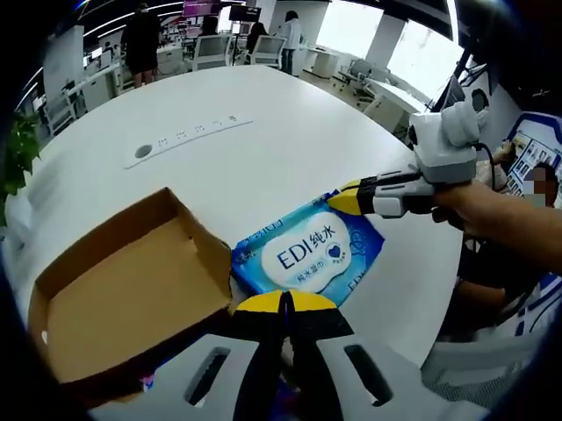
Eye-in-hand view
Q: distance from point column 226, row 57 to the white table located at column 263, row 132? (Unit: cm) A rough figure will do. Digits only.
A: 236
Q: what is distance of the wipes pack located at column 310, row 254 to the camera
(Unit: cm) A rough figure will do. Digits only.
A: 19
Q: For this image, is the white table located at column 263, row 132 less than 30 cm away from the camera?
A: no
Q: Say how far the wipes pack located at column 310, row 254 is from point column 343, row 172. (Unit: cm) A rough figure will do. Digits only.
A: 21
